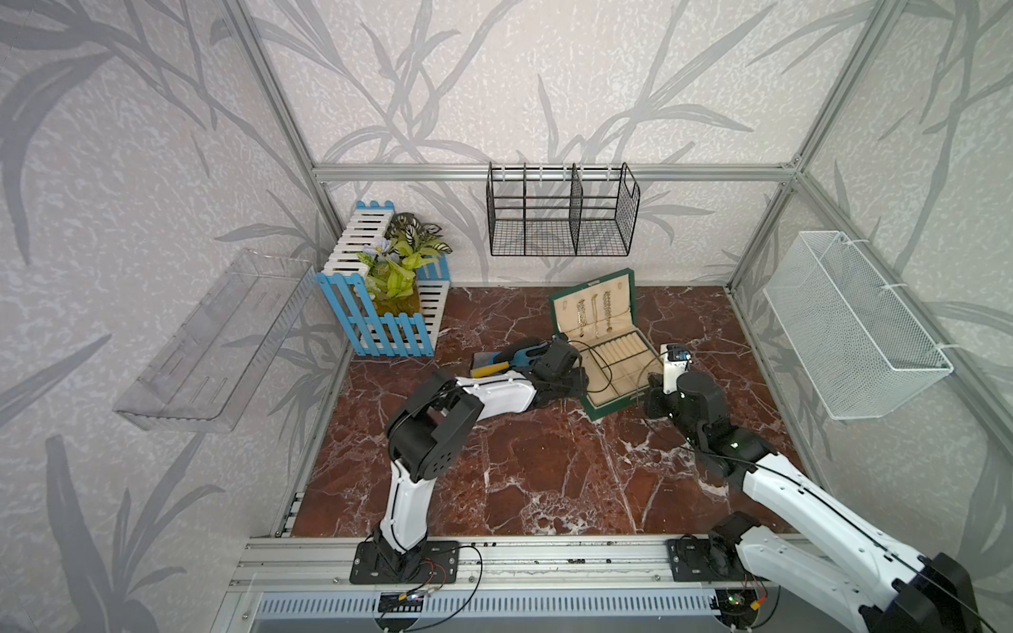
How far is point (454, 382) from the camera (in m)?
0.559
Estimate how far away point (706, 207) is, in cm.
107.1
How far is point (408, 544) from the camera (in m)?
0.624
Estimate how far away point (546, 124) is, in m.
0.898
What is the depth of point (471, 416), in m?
0.516
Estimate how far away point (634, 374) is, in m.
0.971
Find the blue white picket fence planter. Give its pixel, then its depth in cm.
(343, 283), 86.7 cm
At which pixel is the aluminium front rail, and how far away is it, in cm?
(292, 563), 76.3 cm
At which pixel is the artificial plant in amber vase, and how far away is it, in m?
(393, 263), 0.899 m
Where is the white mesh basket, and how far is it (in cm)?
(868, 357), 63.5 cm
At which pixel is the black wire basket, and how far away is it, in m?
(534, 210), 1.075 m
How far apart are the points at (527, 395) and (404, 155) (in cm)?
66.9
